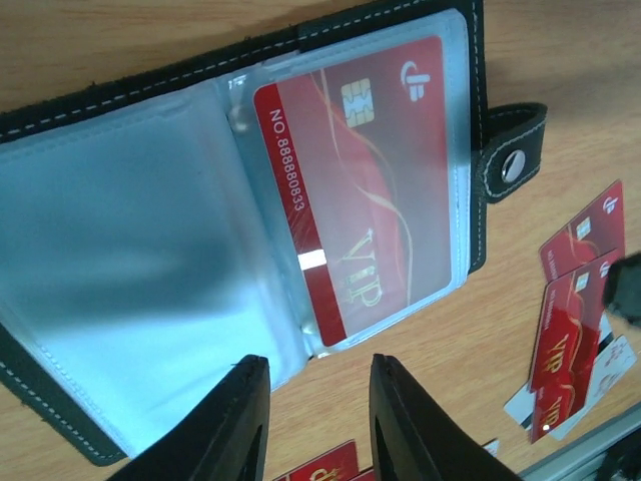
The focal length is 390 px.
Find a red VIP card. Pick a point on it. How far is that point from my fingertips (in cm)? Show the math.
Where the fingertips would meet: pixel (319, 376), depth: about 9.5 cm
Red VIP card: pixel (593, 234), depth: about 19.4 cm
Forward = object depth - fingertip depth = 19.4 - 9.5 = 9.9 cm
Right of the fingertips: about 13.7 cm
Down from the fingertips: about -3.5 cm
Straight-line distance = sqrt(forward^2 + right^2 + down^2) = sqrt(9.9^2 + 13.7^2 + (-3.5)^2) = 17.3 cm
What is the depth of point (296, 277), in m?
0.114
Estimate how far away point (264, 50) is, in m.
0.092
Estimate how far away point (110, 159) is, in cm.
8.2
